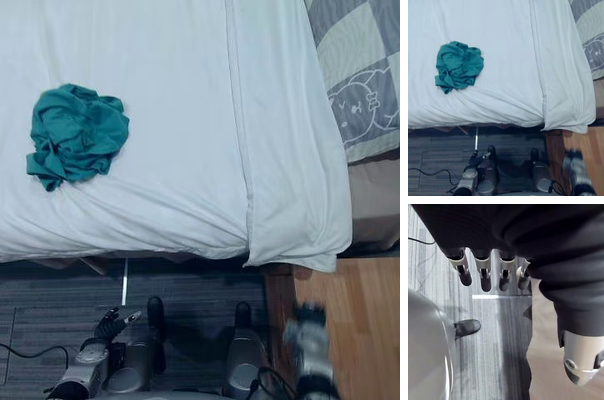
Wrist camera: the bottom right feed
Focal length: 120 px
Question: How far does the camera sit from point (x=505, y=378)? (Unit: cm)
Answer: 55.9 centimeters

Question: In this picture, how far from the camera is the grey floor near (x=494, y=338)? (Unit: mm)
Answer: 588 millimeters

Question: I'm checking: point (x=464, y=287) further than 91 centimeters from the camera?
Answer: No

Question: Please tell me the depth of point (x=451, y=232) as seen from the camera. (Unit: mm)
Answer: 72 millimeters

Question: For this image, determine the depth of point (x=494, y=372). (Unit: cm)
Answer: 55.9 centimeters

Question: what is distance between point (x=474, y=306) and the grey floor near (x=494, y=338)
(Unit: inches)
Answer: 7.2 inches

